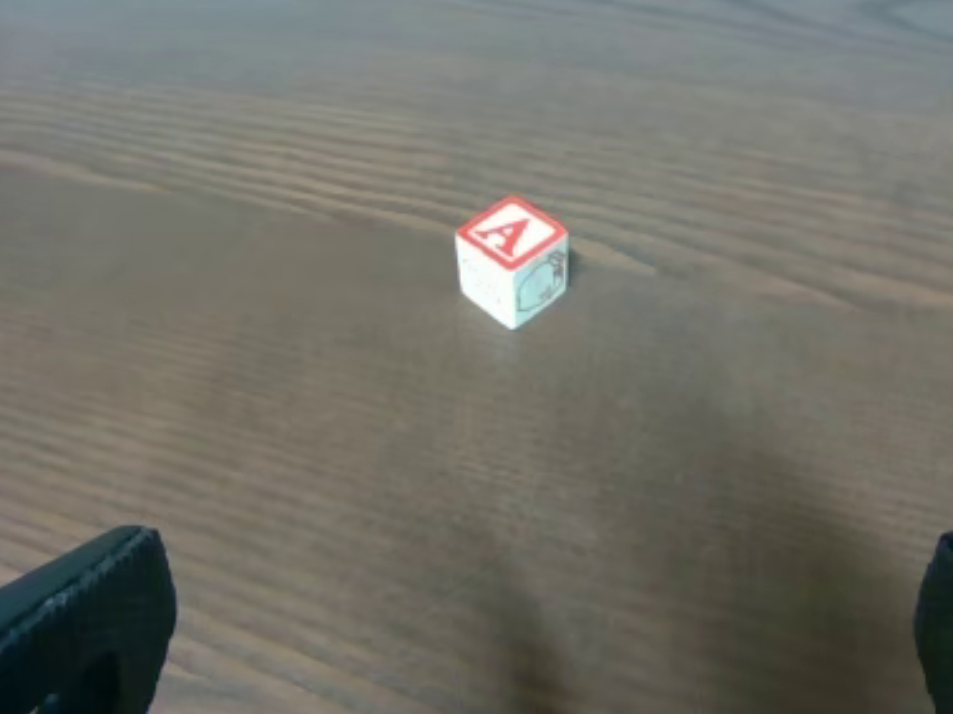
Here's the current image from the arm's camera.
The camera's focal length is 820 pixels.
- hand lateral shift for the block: 1 centimetre left
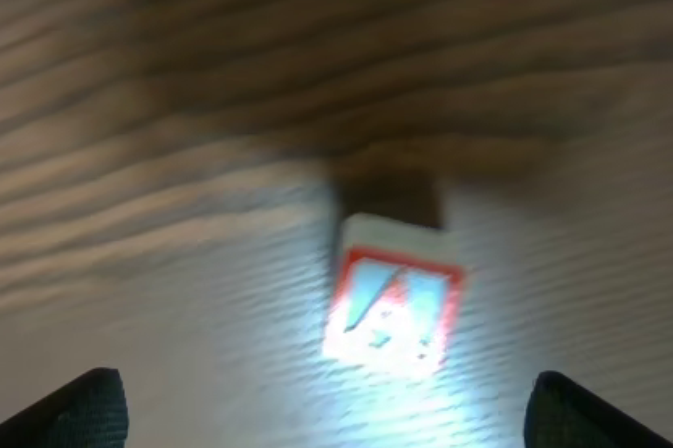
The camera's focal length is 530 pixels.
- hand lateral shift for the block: 2 centimetres right
